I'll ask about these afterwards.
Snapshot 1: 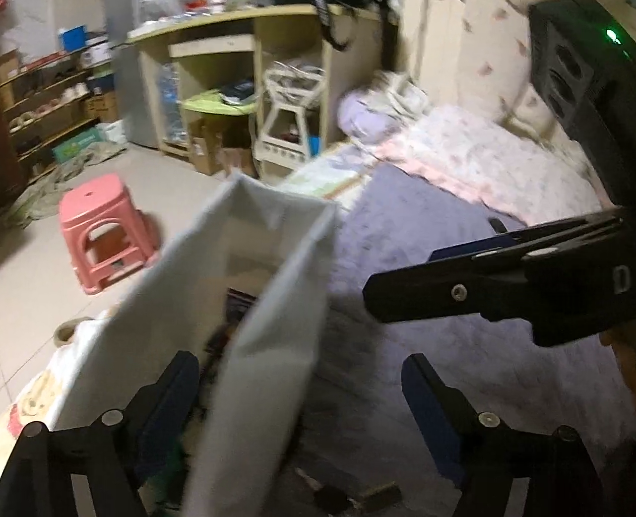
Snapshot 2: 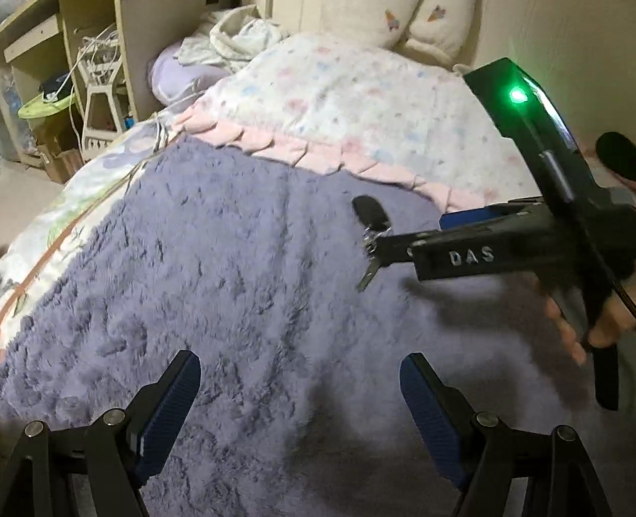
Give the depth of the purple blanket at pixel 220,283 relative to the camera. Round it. approximately 10 in
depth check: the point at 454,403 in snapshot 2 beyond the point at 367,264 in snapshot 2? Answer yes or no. no
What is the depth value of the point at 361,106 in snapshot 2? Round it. approximately 16 in
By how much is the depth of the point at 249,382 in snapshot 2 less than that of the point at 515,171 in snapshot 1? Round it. 16 in
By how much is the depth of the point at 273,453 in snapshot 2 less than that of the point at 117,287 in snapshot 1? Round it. 24 in
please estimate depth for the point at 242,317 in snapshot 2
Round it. approximately 9 in
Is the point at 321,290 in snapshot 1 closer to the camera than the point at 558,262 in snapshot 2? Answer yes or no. no
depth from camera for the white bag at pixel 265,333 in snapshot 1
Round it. approximately 7 in
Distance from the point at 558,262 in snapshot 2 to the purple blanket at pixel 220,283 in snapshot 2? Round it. approximately 9 in
